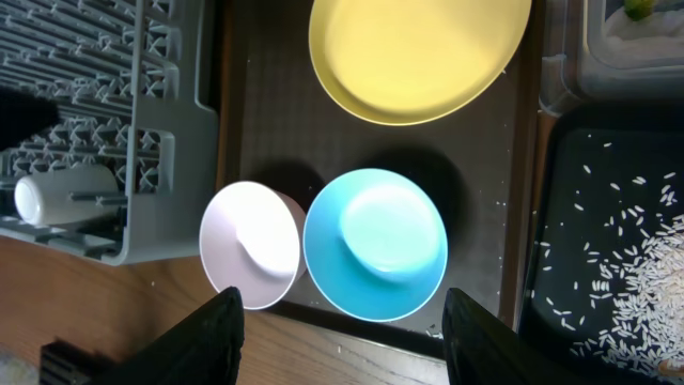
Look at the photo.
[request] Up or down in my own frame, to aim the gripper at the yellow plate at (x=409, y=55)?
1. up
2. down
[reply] 1. up
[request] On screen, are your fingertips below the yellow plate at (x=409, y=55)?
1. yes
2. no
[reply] 1. yes
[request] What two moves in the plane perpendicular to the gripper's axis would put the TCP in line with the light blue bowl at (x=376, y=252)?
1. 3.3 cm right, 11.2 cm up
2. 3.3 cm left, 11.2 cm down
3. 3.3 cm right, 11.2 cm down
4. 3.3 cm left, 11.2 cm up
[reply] 3. 3.3 cm right, 11.2 cm down
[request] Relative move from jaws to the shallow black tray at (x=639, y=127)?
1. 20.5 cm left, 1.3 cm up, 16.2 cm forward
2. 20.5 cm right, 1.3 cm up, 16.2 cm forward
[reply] 2. 20.5 cm right, 1.3 cm up, 16.2 cm forward
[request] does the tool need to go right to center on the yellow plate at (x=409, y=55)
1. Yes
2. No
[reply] 1. Yes
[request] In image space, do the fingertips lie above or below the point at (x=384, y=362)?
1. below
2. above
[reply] 2. above
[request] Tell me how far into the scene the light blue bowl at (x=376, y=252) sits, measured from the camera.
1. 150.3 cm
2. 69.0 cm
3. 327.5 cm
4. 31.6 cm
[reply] 4. 31.6 cm
